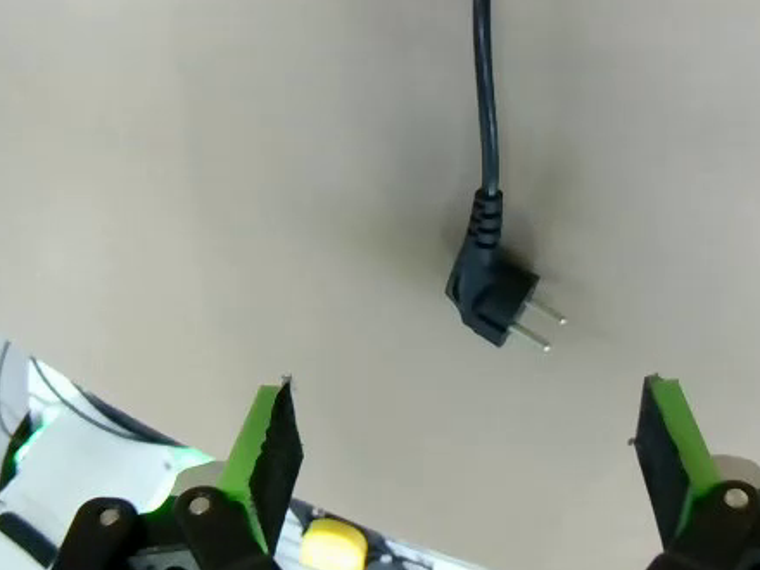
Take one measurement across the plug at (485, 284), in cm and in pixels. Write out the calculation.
Real span ≈ 3.3 cm
Edges: (454, 300), (522, 266)
Span in the image = √((522 − 454)² + (300 − 266)²) = 76 px
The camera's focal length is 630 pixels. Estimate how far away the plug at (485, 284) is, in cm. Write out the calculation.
Distance from the camera = focal length × real span / span in the image = 630 × 3.3 / 76 = 27.4 cm
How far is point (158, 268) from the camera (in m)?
0.31
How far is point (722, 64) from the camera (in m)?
0.24
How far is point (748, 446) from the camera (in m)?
0.30
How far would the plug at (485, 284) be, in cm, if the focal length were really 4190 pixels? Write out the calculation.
Distance from the camera = focal length × real span / span in the image = 4190 × 3.3 / 76 = 181.9 cm
